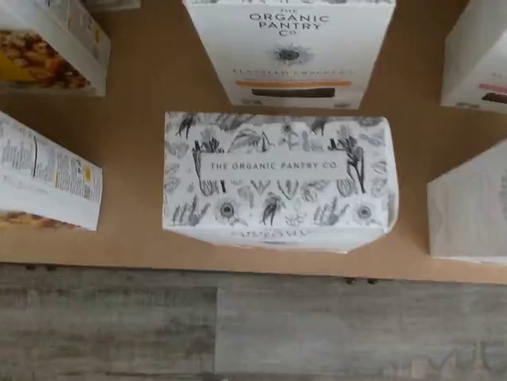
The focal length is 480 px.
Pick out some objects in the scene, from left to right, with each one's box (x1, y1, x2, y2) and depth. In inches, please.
1. white food box: [0, 112, 103, 230]; 13.4 in
2. white food box: [0, 0, 111, 96]; 14.0 in
3. white food box: [162, 113, 398, 252]; 9.6 in
4. white food box: [185, 0, 395, 109]; 12.9 in
5. white food box: [428, 140, 507, 264]; 12.8 in
6. white food box: [442, 0, 507, 113]; 14.2 in

